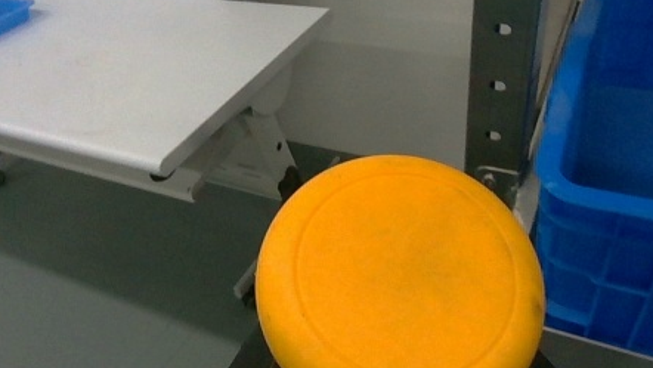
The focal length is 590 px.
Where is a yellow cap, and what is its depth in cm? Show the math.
Location: (401, 288)
Edge pixels: (256, 294), (542, 294)
Apparent span = 542 - 256 = 286 px
True span ≈ 3.7 cm
Depth = focal length · true span / apparent span = 590 · 3.7 / 286 = 7.6 cm
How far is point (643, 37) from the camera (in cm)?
57.6
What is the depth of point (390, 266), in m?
0.074
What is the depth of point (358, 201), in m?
0.080
